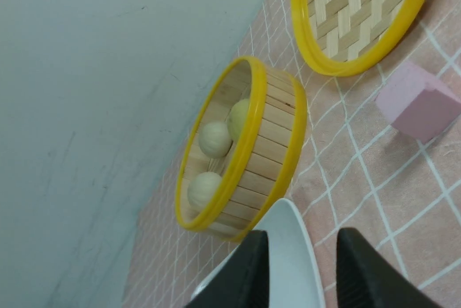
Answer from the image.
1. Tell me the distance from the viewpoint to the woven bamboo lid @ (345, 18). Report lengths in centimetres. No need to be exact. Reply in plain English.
The woven bamboo lid @ (345, 18) sits 41 cm from the camera.
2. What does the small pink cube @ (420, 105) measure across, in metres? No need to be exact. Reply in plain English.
Measured across, the small pink cube @ (420, 105) comes to 0.05 m.
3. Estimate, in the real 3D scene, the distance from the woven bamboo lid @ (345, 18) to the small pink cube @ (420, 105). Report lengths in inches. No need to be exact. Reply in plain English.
The segment joining the woven bamboo lid @ (345, 18) and the small pink cube @ (420, 105) has a length of 8 in.
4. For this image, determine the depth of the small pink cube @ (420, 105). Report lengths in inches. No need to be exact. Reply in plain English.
The small pink cube @ (420, 105) sits 10 in from the camera.
